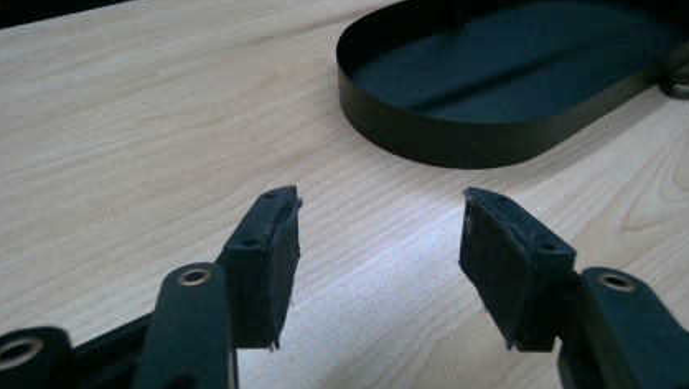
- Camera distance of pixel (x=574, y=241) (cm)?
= 15.9
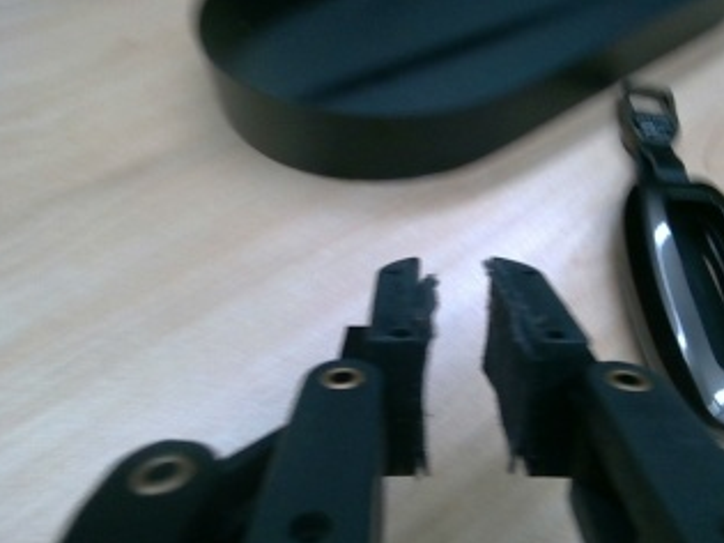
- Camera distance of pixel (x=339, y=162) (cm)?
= 18.1
